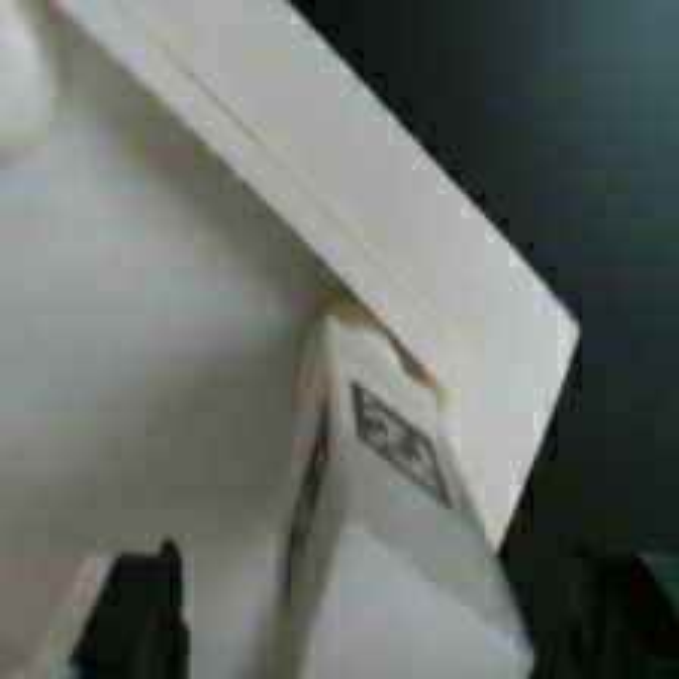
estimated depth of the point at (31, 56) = 12.2 centimeters
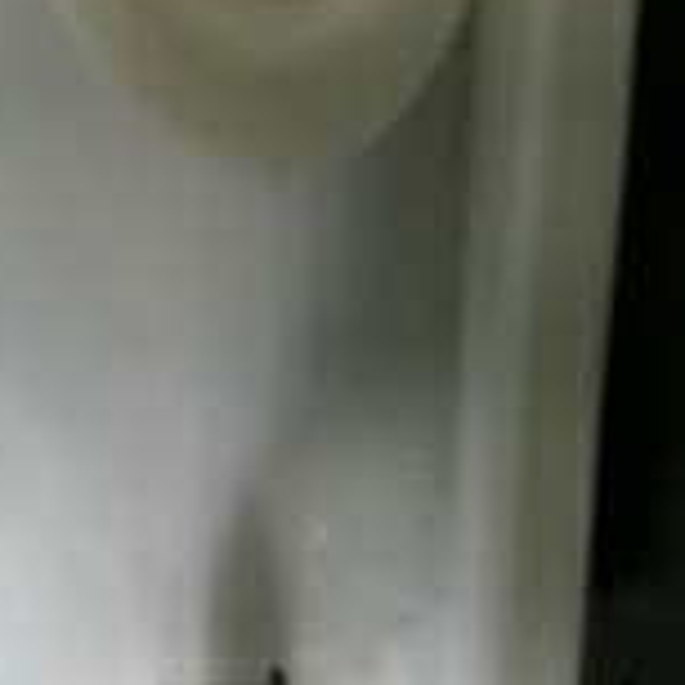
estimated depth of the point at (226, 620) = 9.2 centimeters
